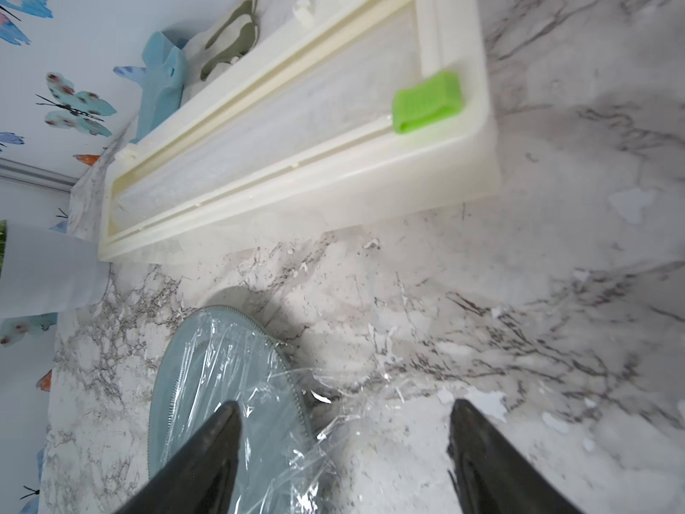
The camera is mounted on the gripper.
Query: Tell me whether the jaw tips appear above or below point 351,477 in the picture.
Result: Above.
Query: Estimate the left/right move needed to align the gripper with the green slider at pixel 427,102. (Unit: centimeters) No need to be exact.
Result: 3 centimeters to the right.
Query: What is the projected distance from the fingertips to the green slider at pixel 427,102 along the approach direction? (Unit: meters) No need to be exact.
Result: 0.04 meters.
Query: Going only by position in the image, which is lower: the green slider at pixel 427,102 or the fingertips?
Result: The fingertips.
